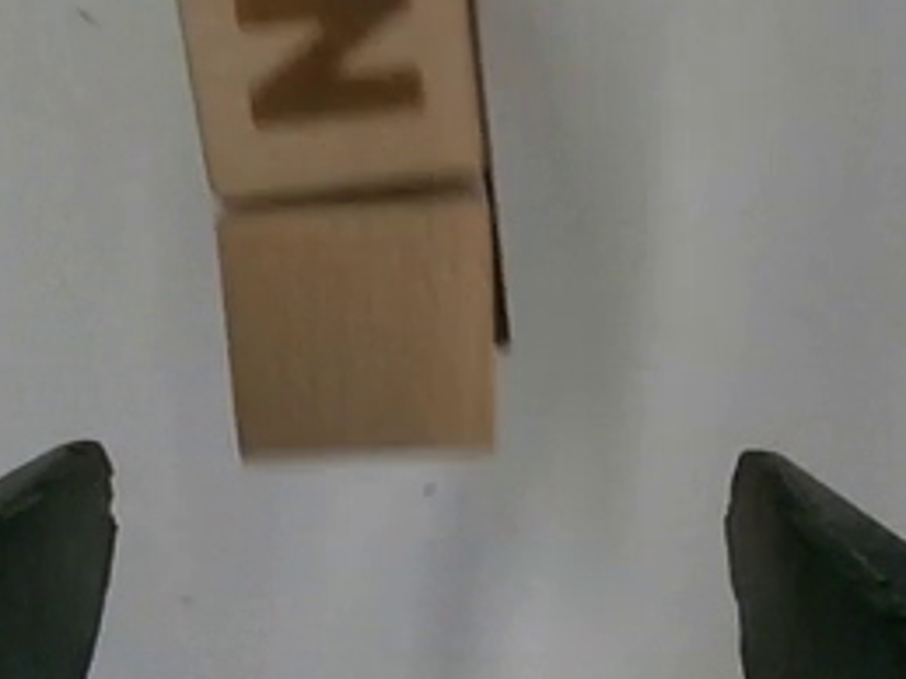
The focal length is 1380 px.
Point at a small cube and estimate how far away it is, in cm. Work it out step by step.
Position in the image: (355, 299)
Edge pixels: (230, 328), (492, 321)
Apparent span = √((492 − 230)² + (328 − 321)²) = 262 px
True span ≈ 2.9 cm
Distance from the camera = focal length × true span ÷ apparent span = 1380 × 2.9 ÷ 262 = 15.3 cm
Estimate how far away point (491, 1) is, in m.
0.302
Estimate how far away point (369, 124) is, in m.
0.145
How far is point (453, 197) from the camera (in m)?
0.149
